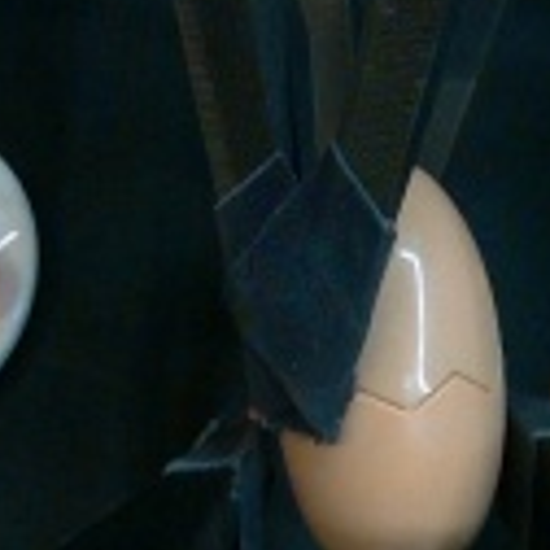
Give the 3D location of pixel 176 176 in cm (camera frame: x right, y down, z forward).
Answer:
(-4.6, -3.4, 33.7)

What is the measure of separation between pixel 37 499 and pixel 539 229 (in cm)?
25.4

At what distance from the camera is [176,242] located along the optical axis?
1.058 feet

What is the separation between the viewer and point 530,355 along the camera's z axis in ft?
1.031

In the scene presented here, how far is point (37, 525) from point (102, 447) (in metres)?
0.033

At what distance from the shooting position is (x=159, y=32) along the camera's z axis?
37.2 cm

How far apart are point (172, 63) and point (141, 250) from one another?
0.283 ft

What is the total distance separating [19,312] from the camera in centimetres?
29.1

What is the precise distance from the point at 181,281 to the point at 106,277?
3.2 cm

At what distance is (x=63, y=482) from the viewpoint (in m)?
0.274

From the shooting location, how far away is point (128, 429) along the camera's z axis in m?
0.284

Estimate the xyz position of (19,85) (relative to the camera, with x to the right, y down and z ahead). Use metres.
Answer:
(-0.122, -0.068, 0.348)

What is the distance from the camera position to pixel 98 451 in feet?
0.918

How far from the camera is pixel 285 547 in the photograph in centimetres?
27.0

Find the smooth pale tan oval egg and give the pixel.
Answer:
[395,390]
